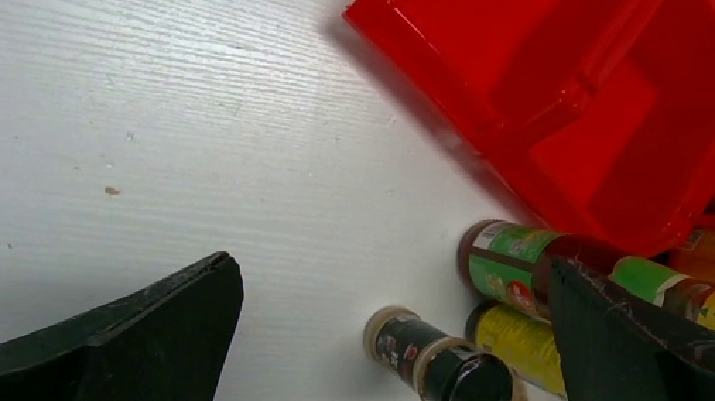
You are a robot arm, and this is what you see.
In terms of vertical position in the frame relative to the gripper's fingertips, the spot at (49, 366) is further down.
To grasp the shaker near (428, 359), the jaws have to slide right.
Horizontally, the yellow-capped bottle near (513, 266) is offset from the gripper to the right.
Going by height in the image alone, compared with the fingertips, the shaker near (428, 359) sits lower.
